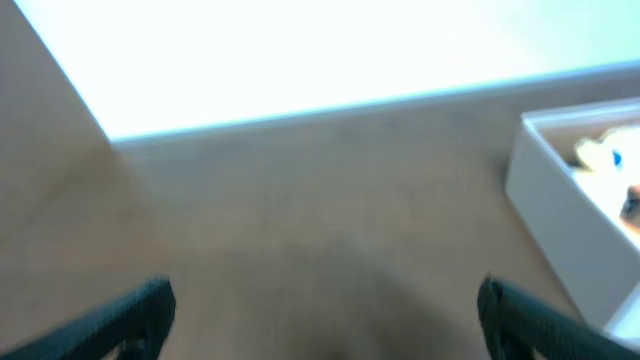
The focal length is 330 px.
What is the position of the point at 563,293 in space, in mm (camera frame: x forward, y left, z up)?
(294, -220, -104)

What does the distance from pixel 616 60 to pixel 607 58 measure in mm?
18

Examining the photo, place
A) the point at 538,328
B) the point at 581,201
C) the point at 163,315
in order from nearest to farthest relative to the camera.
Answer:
the point at 538,328 < the point at 163,315 < the point at 581,201

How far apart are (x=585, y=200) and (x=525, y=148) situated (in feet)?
0.313

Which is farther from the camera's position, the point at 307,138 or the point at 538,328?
the point at 307,138

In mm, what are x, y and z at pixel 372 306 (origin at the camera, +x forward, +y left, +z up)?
(315, -48, -123)

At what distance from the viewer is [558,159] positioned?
0.270 m

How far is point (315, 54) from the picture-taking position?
574 millimetres

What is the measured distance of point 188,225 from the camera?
1.493 ft

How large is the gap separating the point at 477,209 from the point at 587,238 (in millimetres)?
149

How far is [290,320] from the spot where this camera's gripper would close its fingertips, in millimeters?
247

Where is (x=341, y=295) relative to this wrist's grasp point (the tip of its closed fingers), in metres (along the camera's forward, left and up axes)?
(0.235, -0.020, -0.083)

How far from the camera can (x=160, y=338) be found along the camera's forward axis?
0.088 m

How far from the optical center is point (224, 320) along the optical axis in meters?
0.329

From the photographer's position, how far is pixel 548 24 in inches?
20.95

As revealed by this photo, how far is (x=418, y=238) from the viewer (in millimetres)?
371

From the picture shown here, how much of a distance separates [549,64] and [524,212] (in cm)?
38.6

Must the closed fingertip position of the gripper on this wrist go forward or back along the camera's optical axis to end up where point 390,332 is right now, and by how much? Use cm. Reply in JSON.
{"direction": "forward", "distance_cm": 19.6}

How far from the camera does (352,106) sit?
0.636 m

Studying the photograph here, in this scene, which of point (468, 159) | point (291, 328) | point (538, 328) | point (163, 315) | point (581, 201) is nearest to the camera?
point (538, 328)

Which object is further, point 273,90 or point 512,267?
point 273,90

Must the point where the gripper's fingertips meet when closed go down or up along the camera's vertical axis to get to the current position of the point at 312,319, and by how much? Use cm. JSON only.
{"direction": "down", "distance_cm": 10.1}

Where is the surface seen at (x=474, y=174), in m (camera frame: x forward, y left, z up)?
(0.441, -0.207, 0.008)

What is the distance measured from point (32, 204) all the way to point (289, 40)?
51.3 cm

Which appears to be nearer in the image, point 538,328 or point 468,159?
point 538,328

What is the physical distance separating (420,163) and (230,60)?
1.257 ft

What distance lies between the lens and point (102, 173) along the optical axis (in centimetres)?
61.9
